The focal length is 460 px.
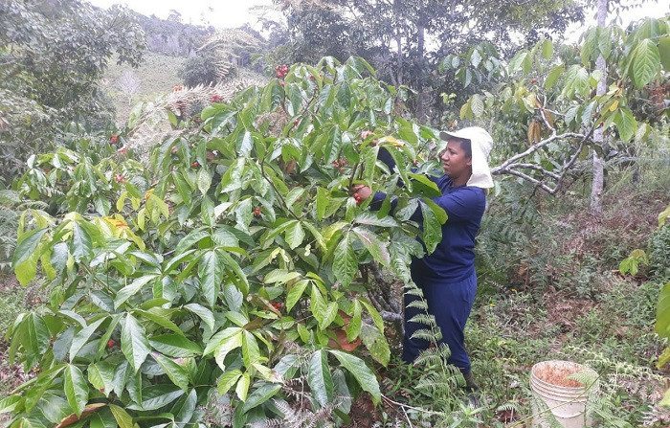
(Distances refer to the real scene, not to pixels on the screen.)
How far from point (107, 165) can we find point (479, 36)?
20.4 ft

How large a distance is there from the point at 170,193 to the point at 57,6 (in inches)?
218

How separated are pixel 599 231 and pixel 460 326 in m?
2.40

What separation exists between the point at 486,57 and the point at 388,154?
157 centimetres

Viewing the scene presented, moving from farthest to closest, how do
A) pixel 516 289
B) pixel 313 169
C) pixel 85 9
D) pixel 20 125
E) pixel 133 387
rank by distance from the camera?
pixel 85 9 > pixel 20 125 > pixel 516 289 > pixel 313 169 > pixel 133 387

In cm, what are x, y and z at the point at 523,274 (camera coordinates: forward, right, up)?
(356, 147, -47)

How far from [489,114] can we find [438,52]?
7.62 ft

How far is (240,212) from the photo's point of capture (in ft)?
5.00

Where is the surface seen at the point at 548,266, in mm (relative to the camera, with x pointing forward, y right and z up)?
(3371, 1584, -390)

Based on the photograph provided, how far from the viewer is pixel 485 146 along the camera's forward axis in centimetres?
209

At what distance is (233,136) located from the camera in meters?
1.73

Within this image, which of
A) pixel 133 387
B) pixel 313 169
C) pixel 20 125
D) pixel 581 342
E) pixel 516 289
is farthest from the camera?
pixel 20 125

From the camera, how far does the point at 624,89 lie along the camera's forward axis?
2.75 m

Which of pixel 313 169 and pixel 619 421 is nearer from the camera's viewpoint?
pixel 619 421

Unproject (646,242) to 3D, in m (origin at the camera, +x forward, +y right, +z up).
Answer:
(3.63, 2.48, -0.23)

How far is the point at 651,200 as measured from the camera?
14.7 ft

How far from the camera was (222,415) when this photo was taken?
1261 mm

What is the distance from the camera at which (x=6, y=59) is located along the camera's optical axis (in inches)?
211

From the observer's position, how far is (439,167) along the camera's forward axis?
199 centimetres

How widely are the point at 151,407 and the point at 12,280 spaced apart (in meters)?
3.95

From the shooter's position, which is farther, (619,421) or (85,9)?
(85,9)

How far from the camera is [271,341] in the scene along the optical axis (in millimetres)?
1483

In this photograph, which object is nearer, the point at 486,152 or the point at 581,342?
the point at 486,152
